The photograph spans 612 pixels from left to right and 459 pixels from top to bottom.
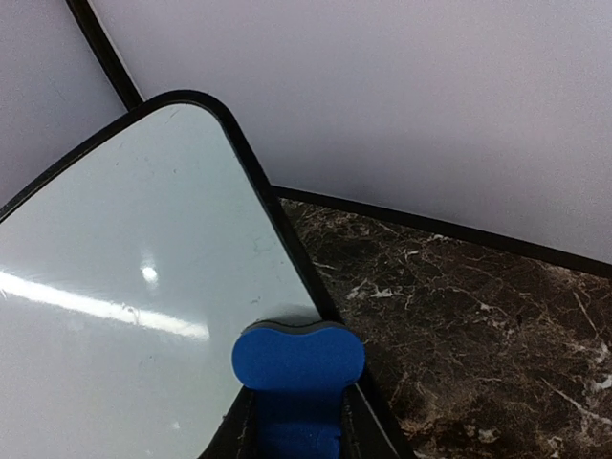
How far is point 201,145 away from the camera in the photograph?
0.357 feet

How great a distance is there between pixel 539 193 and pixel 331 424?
0.283 m

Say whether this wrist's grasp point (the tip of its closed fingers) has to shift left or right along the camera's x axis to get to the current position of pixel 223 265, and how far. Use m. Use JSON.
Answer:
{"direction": "left", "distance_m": 0.025}

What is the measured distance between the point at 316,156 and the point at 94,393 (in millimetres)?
359

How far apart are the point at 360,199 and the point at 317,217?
0.200 ft

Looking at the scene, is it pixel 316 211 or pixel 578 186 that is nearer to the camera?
pixel 578 186

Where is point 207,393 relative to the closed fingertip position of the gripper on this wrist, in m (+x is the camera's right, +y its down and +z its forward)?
(-0.033, 0.006, 0.011)

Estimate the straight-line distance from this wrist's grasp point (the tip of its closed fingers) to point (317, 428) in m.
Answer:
0.013

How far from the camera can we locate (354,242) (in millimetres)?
353

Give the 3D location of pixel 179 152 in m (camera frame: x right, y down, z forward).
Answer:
(-0.042, -0.027, 0.108)

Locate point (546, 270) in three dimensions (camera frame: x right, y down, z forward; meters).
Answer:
(0.232, 0.037, 0.243)

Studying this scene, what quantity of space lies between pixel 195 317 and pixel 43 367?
0.263 ft

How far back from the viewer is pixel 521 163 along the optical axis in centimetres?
24.1

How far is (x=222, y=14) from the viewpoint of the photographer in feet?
1.042

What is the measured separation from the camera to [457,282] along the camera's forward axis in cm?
27.3

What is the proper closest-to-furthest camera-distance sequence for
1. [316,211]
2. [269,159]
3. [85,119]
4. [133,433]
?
[133,433]
[316,211]
[269,159]
[85,119]

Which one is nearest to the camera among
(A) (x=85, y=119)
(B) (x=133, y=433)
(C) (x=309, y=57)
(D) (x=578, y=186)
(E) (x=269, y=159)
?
(B) (x=133, y=433)

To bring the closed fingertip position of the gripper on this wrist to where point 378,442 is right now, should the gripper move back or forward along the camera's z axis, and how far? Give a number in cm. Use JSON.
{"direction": "back", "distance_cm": 3.2}

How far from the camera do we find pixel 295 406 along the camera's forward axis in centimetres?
8.4

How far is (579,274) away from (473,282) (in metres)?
0.111

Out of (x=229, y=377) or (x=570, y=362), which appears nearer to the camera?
(x=229, y=377)

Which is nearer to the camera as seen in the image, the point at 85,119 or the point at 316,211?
the point at 316,211

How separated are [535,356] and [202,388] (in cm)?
24.4

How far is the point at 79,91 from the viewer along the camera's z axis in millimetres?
498

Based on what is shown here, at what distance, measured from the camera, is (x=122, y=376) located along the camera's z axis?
104mm

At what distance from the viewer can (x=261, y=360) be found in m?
0.086

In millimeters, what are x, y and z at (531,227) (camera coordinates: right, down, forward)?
(236, -3, 273)
